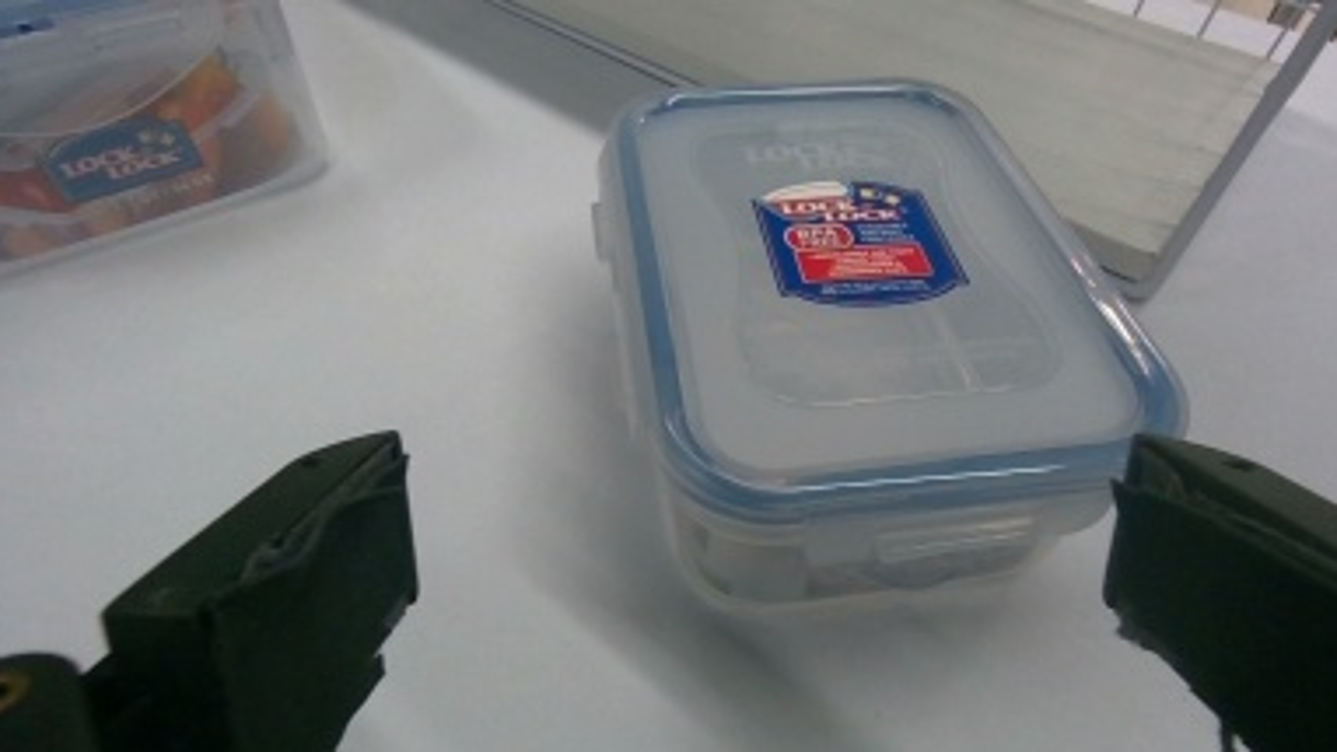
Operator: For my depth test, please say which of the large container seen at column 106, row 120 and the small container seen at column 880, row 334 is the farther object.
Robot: The large container.
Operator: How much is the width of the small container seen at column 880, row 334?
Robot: 3.7 in.
